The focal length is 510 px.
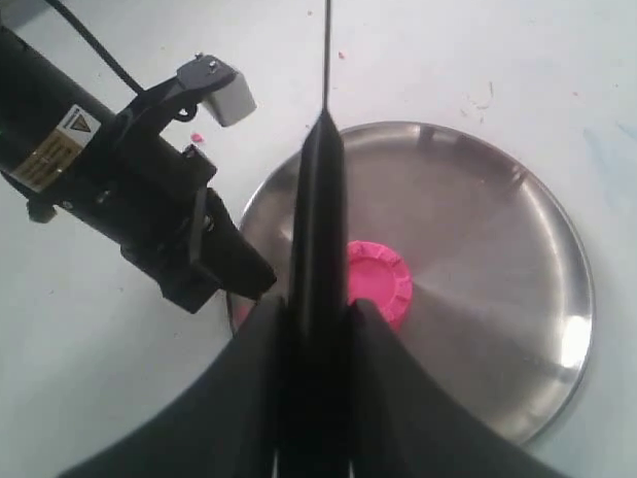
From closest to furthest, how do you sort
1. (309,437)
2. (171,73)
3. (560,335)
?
(309,437)
(560,335)
(171,73)

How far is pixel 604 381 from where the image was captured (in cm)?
35.2

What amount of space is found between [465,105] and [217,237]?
0.287 metres

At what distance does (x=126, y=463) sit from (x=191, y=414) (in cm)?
1.2

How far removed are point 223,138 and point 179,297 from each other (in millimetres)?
221

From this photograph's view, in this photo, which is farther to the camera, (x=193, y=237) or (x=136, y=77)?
(x=136, y=77)

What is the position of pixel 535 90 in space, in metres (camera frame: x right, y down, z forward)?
(0.201, -0.138, 0.466)

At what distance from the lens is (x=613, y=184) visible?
0.418 m

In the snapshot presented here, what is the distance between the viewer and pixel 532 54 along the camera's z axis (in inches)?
19.12

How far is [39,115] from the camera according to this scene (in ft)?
0.744

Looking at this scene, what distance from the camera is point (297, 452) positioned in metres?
0.101

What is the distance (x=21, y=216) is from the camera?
441mm

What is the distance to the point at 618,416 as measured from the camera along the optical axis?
34.2 cm

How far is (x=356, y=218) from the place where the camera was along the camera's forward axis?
41.0 centimetres

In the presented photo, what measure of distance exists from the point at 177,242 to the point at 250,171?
183 millimetres

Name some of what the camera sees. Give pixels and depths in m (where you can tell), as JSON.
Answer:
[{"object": "black knife", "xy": [320, 251]}, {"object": "pink dough", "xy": [379, 282], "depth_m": 0.362}]

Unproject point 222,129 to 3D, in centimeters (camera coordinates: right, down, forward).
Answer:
(-8.9, -10.2, 46.7)

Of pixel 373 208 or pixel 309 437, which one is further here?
pixel 373 208
